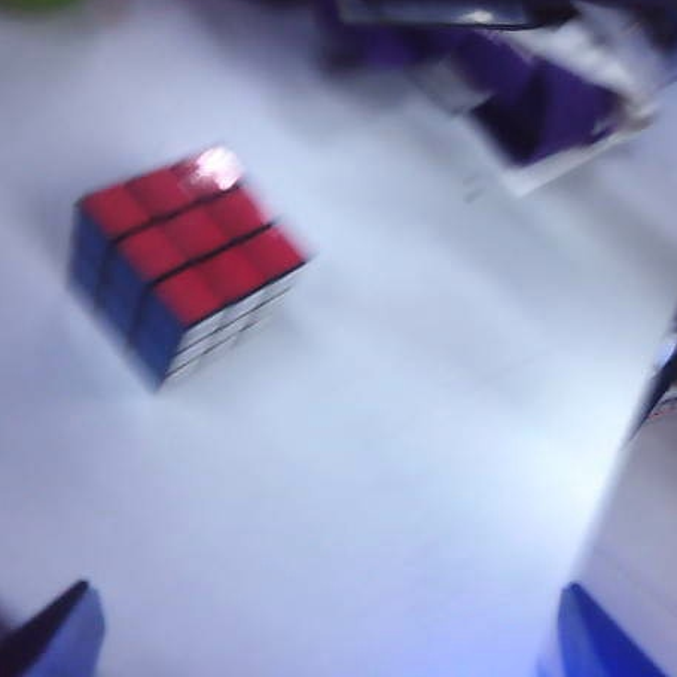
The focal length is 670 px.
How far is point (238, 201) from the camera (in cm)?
24.9
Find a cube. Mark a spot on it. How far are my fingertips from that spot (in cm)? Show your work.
Where the fingertips would meet: at (325, 592), depth ≈ 9.5 cm
Cube: at (182, 261), depth ≈ 22.7 cm
Forward = object depth - fingertip depth = 22.7 - 9.5 = 13.2 cm
Right of the fingertips ≈ -6.1 cm
Down from the fingertips ≈ -5.8 cm
Distance = √(forward² + right² + down²) = √(13.2² + (-6.1)² + (-5.8)²) = 15.7 cm
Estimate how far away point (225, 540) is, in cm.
24.7
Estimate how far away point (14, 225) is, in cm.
26.6
